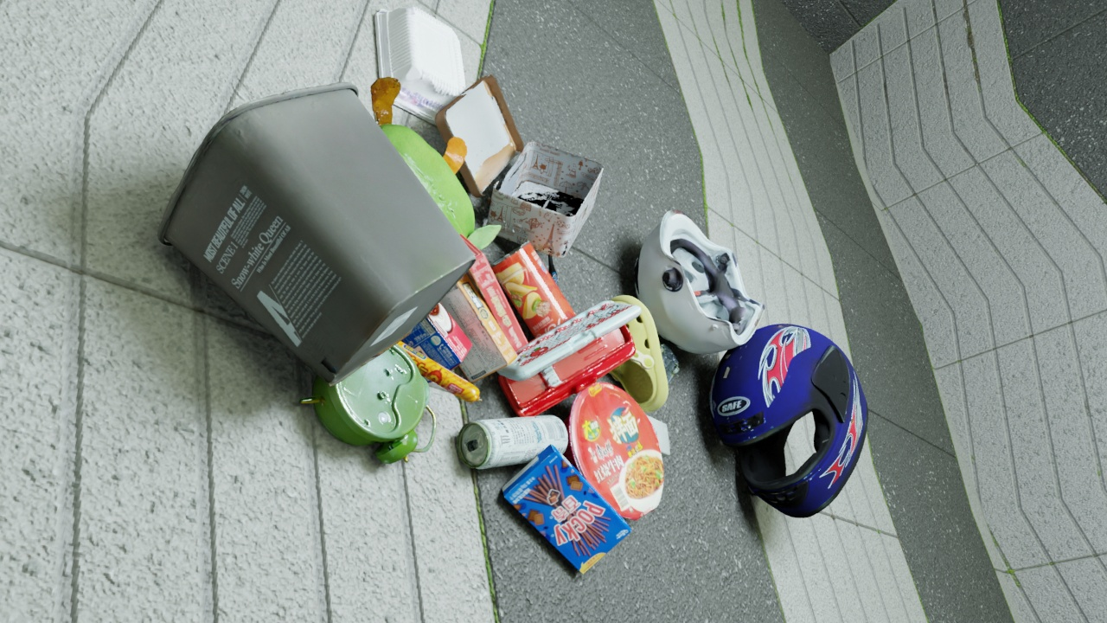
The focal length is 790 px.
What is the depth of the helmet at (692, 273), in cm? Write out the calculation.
Opposite edges: (666, 211), (741, 345)
Real span ≈ 26.8 cm
Span in the image = √((741 - 666)² + (345 - 211)²) = 154 px
Distance = focal length × real span / span in the image = 790 × 26.8 / 154 = 137.5 cm
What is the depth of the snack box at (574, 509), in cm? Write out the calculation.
Opposite edges: (524, 467), (607, 553)
Real span ≈ 14.9 cm
Span in the image = √((607 - 524)² + (553 - 467)²) = 120 px
Distance = focal length × real span / span in the image = 790 × 14.9 / 120 = 98.1 cm
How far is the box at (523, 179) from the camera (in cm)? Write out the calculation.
Opposite edges: (436, 114), (580, 232)
Real span ≈ 27.6 cm
Span in the image = √((580 - 436)² + (232 - 114)²) = 186 px
Distance = focal length × real span / span in the image = 790 × 27.6 / 186 = 117.2 cm
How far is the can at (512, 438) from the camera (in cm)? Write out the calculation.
Opposite edges: (457, 448), (568, 434)
Real span ≈ 13.8 cm
Span in the image = √((568 - 457)² + (448 - 434)²) = 112 px
Distance = focal length × real span / span in the image = 790 × 13.8 / 112 = 97.3 cm
